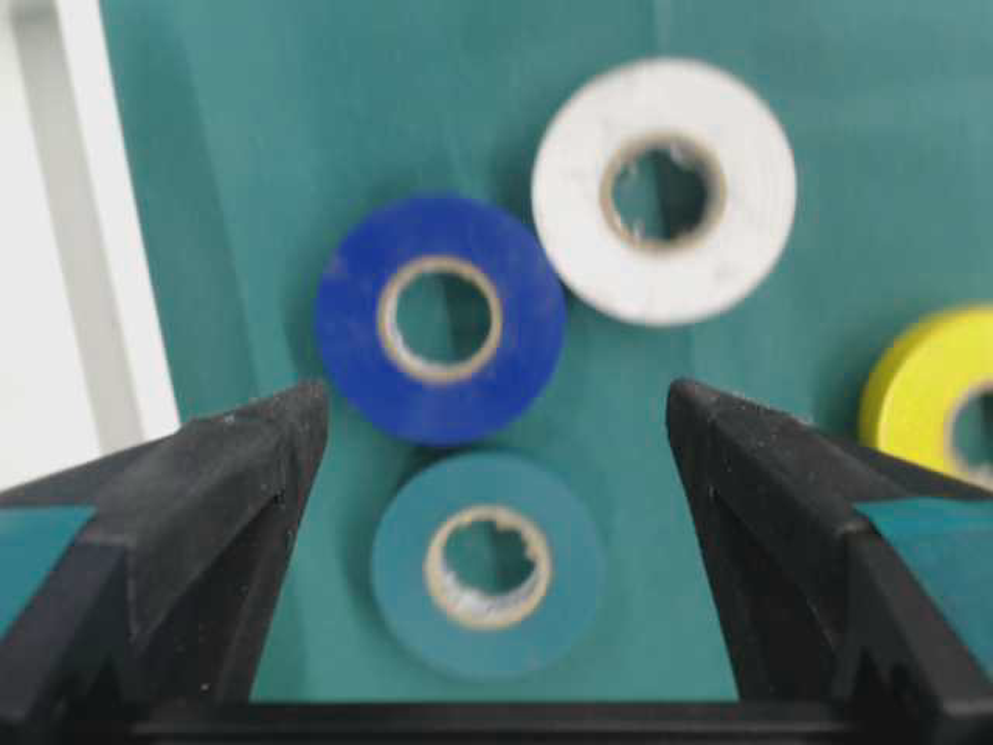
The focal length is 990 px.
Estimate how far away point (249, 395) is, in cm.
31.6
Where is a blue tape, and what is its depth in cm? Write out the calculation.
Location: (456, 412)
Opposite edges: (382, 210), (496, 427)
Size in pixels = sqrt((496 - 382)^2 + (427 - 210)^2) = 245 px
Real size ≈ 7.3 cm
Distance from the camera = focal length * real size / size in pixels = 990 * 7.3 / 245 = 29.5 cm
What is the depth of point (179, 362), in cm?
31.6
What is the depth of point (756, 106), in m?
0.28
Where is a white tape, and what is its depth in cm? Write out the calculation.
Location: (680, 107)
Opposite edges: (664, 59), (664, 323)
Size in pixels = 323 - 59 = 264 px
Real size ≈ 7.6 cm
Distance from the camera = focal length * real size / size in pixels = 990 * 7.6 / 264 = 28.5 cm
